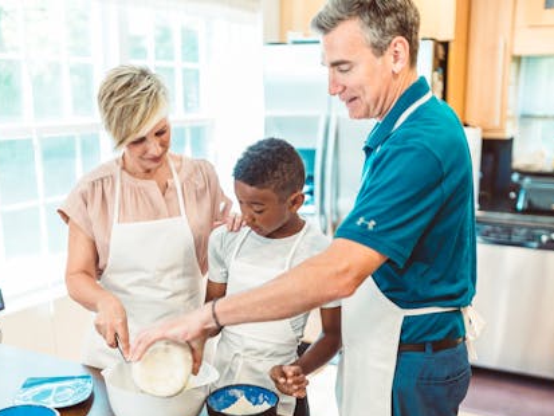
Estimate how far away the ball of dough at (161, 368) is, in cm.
123.2
